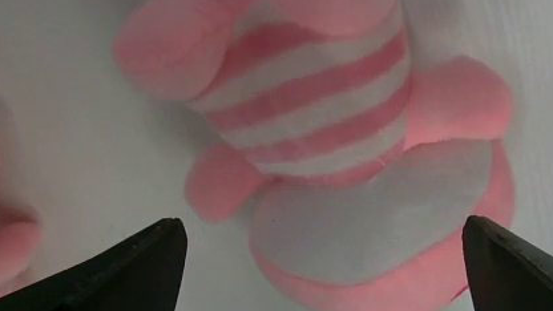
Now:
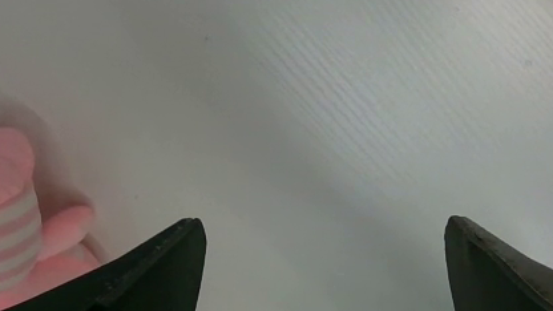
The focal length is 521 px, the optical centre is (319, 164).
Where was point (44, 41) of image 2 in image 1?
[61, 16]
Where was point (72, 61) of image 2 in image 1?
[94, 54]
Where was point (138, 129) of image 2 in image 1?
[154, 158]
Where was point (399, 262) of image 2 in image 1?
out of view
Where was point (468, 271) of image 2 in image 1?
on the gripper
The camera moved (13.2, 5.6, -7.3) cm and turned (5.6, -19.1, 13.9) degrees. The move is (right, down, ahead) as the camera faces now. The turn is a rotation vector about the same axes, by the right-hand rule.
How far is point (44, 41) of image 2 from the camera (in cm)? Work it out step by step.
Match in image 1: (61, 16)
Lens distortion: small
Corrected for the turn = (61, 16) rotated by (-5.6, 19.1, -13.9) degrees = (236, 120)
Disparity in x = 236 − 44 = 192 px
Pixels from centre = 236 − 319 = -83 px
Depth = (focal length × move right − pixels from centre × move ahead) / disparity = (521 × 13.2 − (-83) × (-7.3)) / 192 = (6877.2 − 605.9) / 192 = 6271.3 / 192 = 32.7 cm
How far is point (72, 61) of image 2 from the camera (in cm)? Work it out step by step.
Match in image 1: (94, 54)
Lens distortion: small
Corrected for the turn = (94, 54) rotated by (-5.6, 19.1, -13.9) degrees = (269, 145)
Disparity in x = 269 − 72 = 197 px
Pixels from centre = 269 − 319 = -50 px
Depth = (focal length × move right − pixels from centre × move ahead) / disparity = (521 × 13.2 − (-50) × (-7.3)) / 197 = (6877.2 − 365) / 197 = 6512.2 / 197 = 33.1 cm
